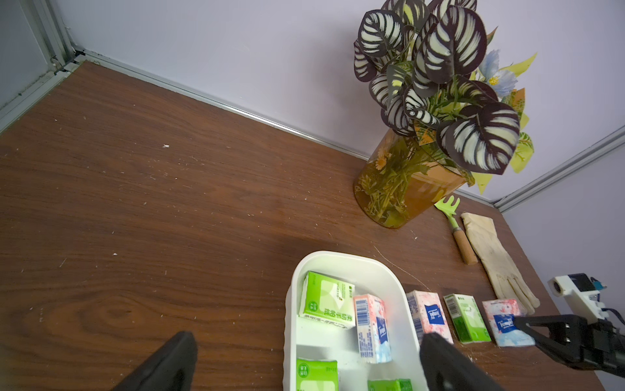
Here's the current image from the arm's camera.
**Question:** Forward gap along the gripper's axis between gripper tips and the green packet at pixel x=326, y=304, in centimeters? Roughly is fine.
**Answer:** Roughly 14 cm.

**Question:** In the gripper frame, how far must I translate up or down so I'm aligned with the white storage box at pixel x=313, y=340, in centimeters? Roughly is fine.
**Answer:** Down by 18 cm.

**Question:** Does the green packet at pixel x=326, y=304 lie on the left-hand or right-hand side of the gripper?
**Answer:** Right.

**Question:** How far in the gripper's pointing direction does the white storage box at pixel x=313, y=340 lie beyond the fingertips, in centimeters? Roughly is fine.
**Answer:** Roughly 12 cm.

